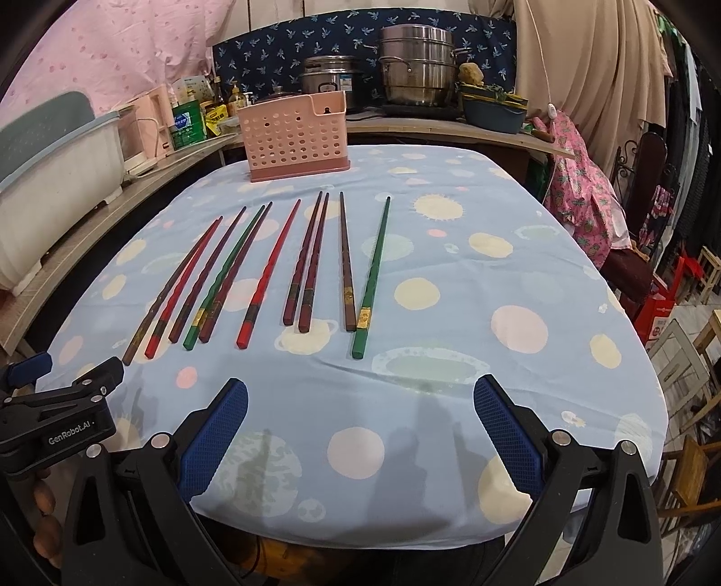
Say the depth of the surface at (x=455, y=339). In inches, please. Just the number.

7.2

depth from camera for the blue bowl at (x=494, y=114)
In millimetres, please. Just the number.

663

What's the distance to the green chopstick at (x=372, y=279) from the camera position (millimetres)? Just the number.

231

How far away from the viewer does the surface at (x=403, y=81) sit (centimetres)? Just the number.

71.7

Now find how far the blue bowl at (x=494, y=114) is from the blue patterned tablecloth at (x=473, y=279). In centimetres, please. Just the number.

79.0

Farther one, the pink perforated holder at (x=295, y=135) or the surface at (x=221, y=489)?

pink perforated holder at (x=295, y=135)

